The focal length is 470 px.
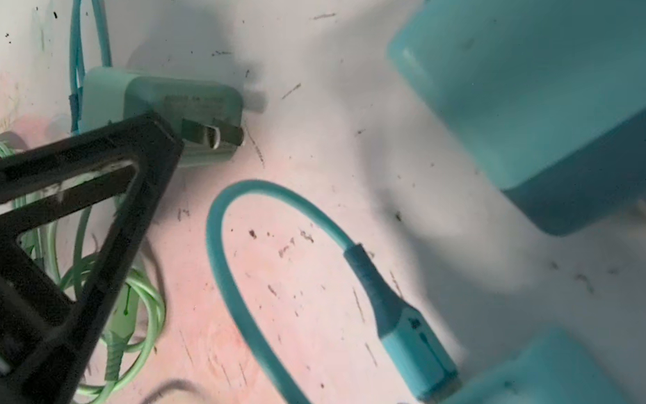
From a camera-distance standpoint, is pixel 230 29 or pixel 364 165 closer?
pixel 364 165

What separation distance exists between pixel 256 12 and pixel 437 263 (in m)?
0.099

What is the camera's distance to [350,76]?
0.458ft

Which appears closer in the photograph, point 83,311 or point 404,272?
point 83,311

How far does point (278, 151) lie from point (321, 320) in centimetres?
5.4

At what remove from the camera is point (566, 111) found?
7.7 centimetres

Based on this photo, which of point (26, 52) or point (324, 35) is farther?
point (26, 52)

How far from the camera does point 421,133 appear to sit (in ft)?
0.421

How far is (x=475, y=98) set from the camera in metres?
0.081

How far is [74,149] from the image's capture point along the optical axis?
125 millimetres

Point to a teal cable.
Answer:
[226, 278]

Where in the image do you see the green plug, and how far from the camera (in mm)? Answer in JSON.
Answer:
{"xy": [172, 110], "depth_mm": 144}

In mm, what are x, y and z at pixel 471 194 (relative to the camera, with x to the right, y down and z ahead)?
(36, -2, 122)

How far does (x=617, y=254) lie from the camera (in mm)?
104

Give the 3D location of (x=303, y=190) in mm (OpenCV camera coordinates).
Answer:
(-7, -4, 157)

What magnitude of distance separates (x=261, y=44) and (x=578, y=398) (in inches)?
5.05

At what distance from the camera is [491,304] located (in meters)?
0.123

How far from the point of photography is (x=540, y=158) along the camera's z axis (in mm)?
82
